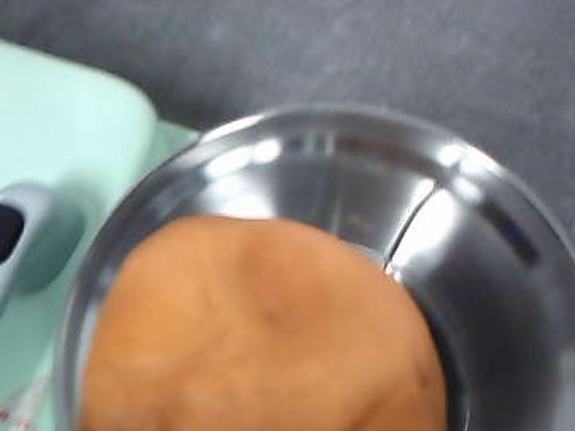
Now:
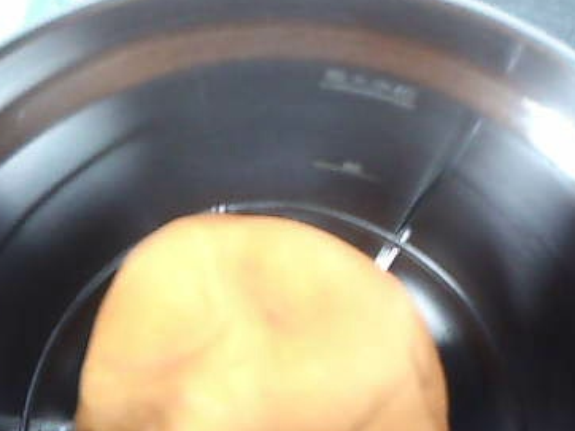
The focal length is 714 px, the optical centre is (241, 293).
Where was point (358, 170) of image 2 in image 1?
[357, 219]
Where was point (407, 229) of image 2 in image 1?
[387, 251]
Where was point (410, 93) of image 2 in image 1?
[380, 166]
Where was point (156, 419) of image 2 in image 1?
moved
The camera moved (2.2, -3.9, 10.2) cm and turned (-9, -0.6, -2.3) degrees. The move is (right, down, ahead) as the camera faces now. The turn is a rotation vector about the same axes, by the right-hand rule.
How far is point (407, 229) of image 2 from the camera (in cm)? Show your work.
Same point in image 1: (387, 251)
Lens distortion: small
With the camera's turn undone = (387, 251) rotated by (9, 0.6, 2.3) degrees = (402, 143)
Parallax in y = 143 - 229 = -86 px
Pixels from centre = 143 - 293 = -150 px
Depth = (focal length * move down - pixels from centre * move ahead) / parallax = (714 * (-3.9) - (-150) * 10.2) / (-86) = (-2784.6 - (-1530)) / (-86) = -1254.6 / (-86) = 14.6 cm
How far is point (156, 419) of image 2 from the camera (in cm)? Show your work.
Same point in image 1: it moved, so can't triangulate
Depth by eye: about 7.7 cm
